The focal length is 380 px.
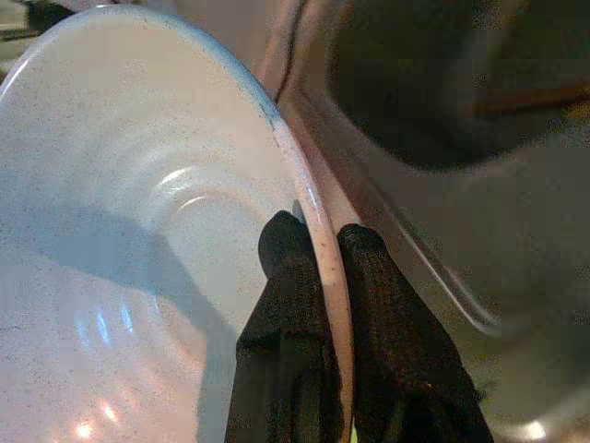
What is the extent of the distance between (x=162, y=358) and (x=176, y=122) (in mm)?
92

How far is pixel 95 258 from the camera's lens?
0.159 meters

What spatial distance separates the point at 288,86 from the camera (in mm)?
467

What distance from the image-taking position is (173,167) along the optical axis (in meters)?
0.138

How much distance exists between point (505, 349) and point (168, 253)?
122 mm

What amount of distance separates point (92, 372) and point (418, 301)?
146 millimetres

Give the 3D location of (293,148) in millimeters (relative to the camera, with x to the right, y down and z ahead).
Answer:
(-1, -14, 73)

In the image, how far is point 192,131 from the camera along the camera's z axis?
0.411 feet

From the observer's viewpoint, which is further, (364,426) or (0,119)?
(0,119)

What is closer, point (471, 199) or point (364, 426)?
point (364, 426)

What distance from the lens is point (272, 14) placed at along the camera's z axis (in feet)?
1.471

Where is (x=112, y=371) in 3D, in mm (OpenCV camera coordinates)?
(-77, 62, 154)

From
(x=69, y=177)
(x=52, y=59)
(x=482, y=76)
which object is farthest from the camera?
(x=482, y=76)

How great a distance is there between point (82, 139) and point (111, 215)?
32 mm

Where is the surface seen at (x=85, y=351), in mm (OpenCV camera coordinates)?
(-90, 55, 157)

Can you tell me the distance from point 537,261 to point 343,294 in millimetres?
67

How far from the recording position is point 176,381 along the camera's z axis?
0.144m

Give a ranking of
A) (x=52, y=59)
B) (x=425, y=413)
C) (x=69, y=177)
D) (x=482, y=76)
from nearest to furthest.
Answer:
(x=425, y=413)
(x=52, y=59)
(x=69, y=177)
(x=482, y=76)

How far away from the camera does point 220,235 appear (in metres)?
0.135

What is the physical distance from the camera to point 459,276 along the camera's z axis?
128 mm

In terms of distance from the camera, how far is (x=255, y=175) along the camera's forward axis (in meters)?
0.116

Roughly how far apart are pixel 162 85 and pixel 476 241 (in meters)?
0.113

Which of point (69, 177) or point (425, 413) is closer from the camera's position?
point (425, 413)
